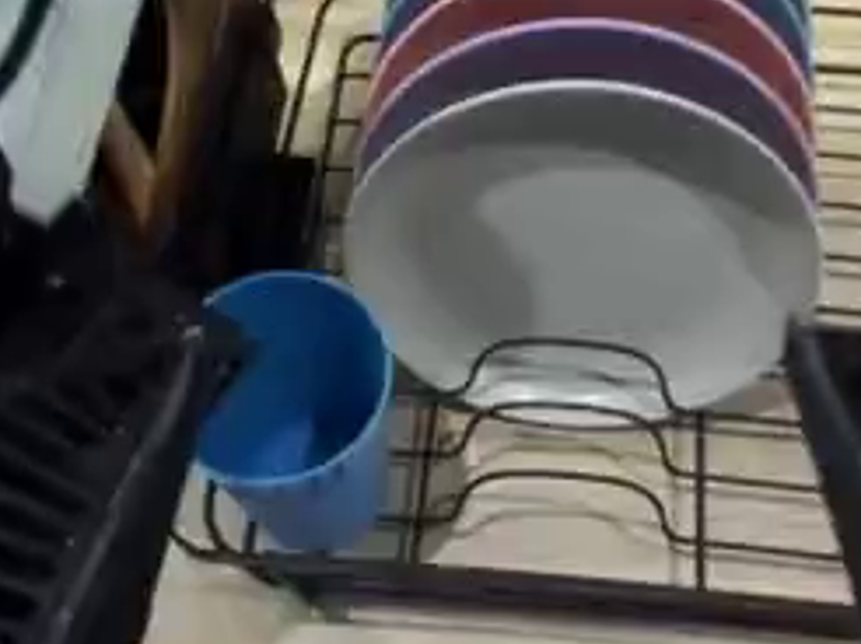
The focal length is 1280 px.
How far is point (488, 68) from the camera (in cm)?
43.2
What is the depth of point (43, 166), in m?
0.296
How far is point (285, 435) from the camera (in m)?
0.487
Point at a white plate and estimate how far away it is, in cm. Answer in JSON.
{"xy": [593, 229], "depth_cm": 47.9}
